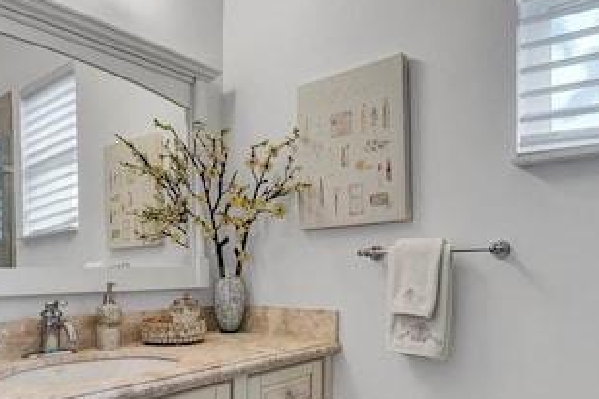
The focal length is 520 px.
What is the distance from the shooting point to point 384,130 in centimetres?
167

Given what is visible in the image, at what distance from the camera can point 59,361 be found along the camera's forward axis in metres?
1.35

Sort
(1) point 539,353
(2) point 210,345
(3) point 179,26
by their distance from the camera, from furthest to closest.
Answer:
1. (3) point 179,26
2. (2) point 210,345
3. (1) point 539,353

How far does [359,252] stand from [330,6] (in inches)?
34.1

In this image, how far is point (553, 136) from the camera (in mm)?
1401

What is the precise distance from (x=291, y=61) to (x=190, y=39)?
41 centimetres

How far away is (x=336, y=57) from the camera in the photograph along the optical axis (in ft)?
6.05

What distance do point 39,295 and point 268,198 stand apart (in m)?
0.81

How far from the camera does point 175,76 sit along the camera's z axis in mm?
1958

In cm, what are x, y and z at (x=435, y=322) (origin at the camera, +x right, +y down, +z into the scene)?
(38, 35, 144)

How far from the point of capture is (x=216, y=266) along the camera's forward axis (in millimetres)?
2011

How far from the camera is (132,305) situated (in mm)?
1726

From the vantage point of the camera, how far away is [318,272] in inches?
70.1

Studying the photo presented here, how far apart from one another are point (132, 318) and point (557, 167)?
53.7 inches

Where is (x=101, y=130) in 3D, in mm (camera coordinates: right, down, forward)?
(-654, -215, 1718)

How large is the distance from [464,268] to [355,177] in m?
0.45

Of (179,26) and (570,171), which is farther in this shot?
(179,26)

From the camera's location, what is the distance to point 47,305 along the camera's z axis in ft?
4.76

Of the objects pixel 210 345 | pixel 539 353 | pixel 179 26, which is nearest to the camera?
pixel 539 353

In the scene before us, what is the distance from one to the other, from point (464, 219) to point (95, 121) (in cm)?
120

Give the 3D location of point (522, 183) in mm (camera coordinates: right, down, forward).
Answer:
(598, -34, 1428)

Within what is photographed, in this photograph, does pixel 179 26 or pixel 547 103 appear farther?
pixel 179 26
